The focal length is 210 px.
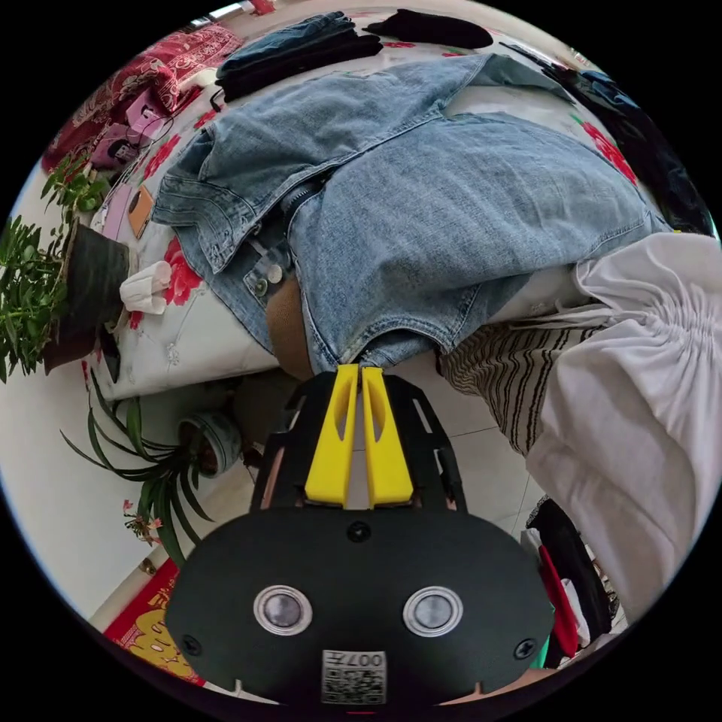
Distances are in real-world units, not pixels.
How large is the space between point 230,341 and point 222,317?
0.113 feet

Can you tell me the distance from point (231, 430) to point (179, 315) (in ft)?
2.420

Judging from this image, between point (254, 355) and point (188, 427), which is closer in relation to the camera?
point (254, 355)

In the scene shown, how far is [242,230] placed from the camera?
0.604 feet

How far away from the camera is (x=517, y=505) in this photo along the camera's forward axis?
1135 mm

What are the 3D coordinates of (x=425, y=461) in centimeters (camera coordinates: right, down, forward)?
(2.2, 3.5, 7.1)

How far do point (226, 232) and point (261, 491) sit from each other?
27.7cm

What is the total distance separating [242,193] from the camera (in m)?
0.176

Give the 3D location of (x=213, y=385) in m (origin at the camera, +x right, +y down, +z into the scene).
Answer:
(-0.797, 0.099, 0.940)

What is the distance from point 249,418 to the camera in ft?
2.775

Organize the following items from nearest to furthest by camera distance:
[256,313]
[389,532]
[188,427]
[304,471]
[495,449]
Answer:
[389,532] → [304,471] → [256,313] → [188,427] → [495,449]

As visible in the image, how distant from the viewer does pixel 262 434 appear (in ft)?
2.787

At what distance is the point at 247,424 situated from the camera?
2.808 ft

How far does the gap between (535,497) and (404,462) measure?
191.1cm

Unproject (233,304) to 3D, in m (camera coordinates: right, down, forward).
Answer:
(-0.166, -0.078, 0.231)

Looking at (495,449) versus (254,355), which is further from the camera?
(495,449)

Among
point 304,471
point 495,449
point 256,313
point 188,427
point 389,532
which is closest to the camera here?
point 389,532

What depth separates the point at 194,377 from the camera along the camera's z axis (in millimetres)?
328

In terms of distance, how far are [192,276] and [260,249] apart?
139 millimetres

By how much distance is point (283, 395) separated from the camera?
2.671 ft

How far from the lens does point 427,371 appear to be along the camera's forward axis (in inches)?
42.76

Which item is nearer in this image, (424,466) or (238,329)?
(424,466)

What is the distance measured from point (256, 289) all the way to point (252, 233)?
65 millimetres
